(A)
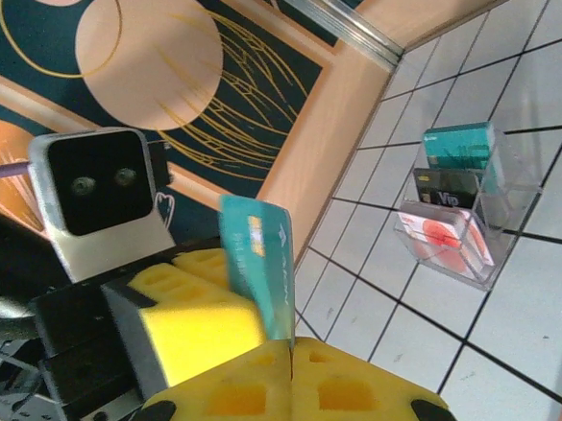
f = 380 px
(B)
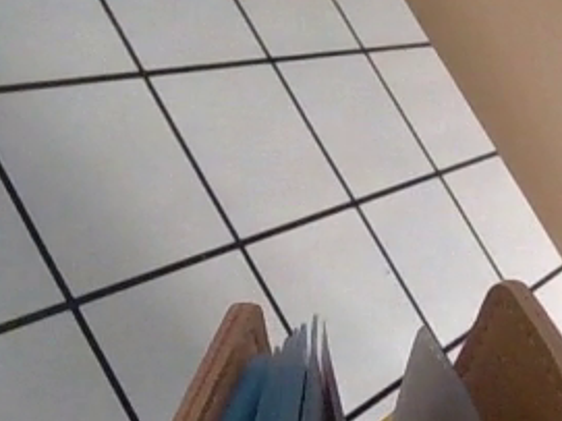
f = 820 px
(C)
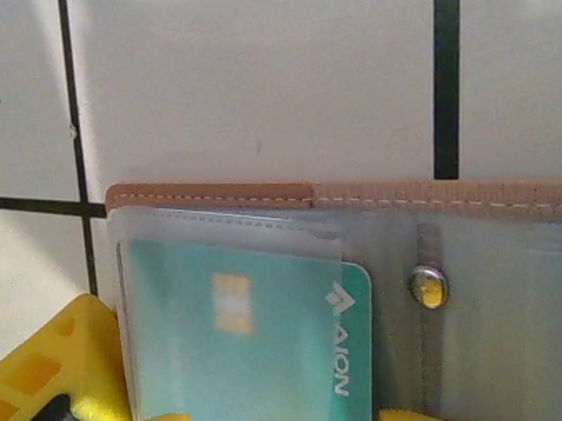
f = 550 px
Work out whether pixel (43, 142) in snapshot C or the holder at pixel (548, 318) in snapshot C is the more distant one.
Pixel (43, 142) in snapshot C is deeper.
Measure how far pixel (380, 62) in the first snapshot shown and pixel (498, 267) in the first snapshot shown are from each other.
I get 59.1 centimetres.
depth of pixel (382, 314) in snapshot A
Close to 41.8 centimetres.
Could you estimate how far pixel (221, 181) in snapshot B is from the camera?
Maybe 41.9 centimetres.
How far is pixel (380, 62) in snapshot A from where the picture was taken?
It's roughly 78.7 centimetres from the lens.
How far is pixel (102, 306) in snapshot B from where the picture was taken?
Maybe 34.0 centimetres.
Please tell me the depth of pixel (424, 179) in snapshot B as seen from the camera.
Approximately 54.1 centimetres.
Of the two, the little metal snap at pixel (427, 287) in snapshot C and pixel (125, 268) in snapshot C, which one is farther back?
I'd go with pixel (125, 268) in snapshot C.
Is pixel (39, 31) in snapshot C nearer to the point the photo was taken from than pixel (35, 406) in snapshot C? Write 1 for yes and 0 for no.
0
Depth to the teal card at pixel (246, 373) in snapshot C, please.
Estimated at 10.0 centimetres.
